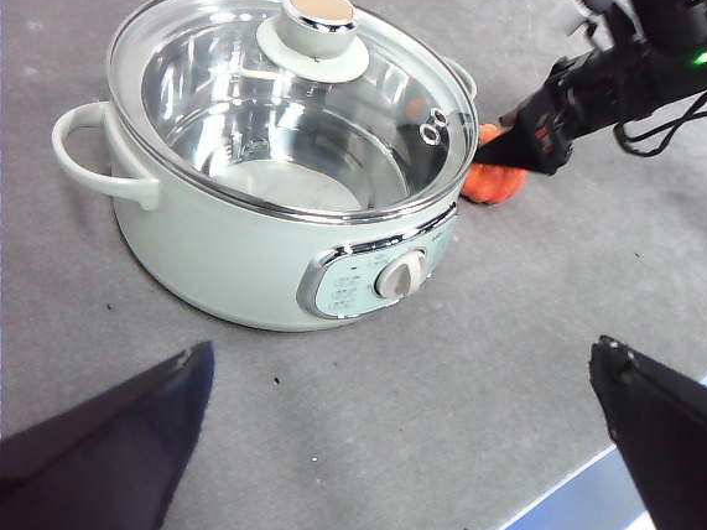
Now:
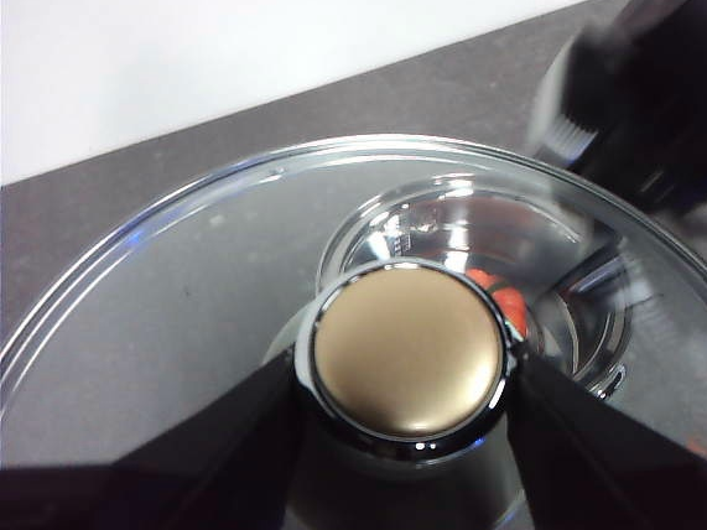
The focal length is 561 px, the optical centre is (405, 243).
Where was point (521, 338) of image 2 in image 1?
moved
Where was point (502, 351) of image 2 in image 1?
moved
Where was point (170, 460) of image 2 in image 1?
on the gripper
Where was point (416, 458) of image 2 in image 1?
moved
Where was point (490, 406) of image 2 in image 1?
moved
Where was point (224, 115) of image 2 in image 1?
out of view
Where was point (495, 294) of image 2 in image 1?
out of view
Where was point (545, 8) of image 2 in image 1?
out of view
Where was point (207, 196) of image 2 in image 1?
out of view
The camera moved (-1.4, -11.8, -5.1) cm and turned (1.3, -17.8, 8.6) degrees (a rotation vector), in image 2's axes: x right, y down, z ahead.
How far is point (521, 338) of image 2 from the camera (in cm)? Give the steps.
In image 1: it moved, so can't triangulate
Depth ≈ 11.8 cm
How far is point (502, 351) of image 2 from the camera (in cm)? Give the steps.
In image 1: it moved, so can't triangulate
Depth ≈ 10.7 cm
